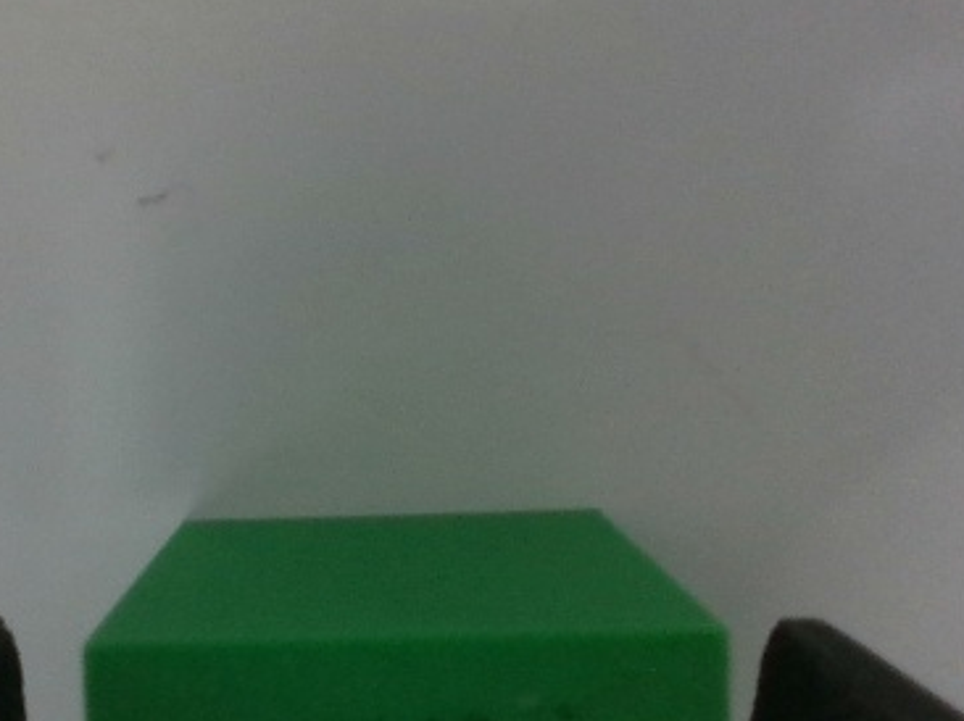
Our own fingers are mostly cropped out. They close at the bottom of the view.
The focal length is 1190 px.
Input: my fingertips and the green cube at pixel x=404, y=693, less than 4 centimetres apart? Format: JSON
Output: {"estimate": true}
